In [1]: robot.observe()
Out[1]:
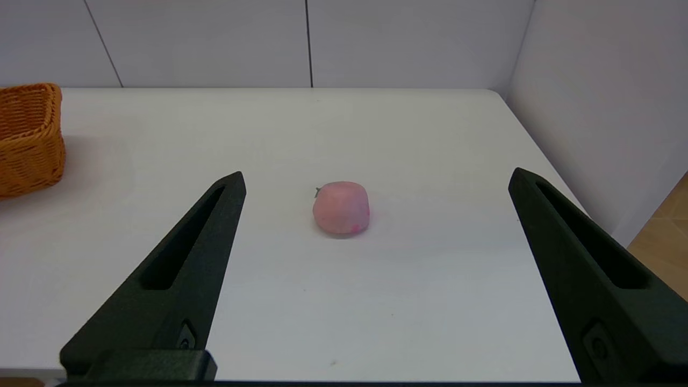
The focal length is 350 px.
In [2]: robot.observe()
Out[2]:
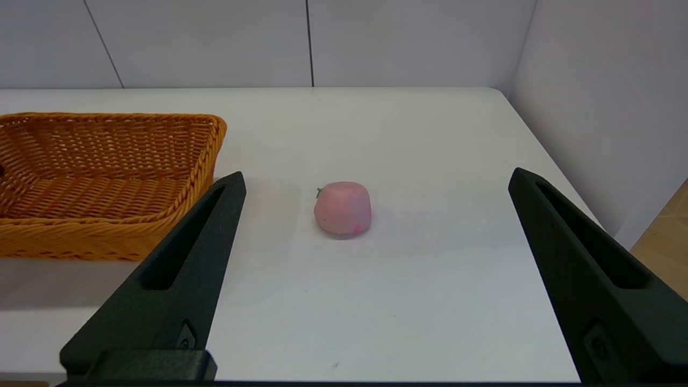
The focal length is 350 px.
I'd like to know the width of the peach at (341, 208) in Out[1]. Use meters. about 0.065 meters
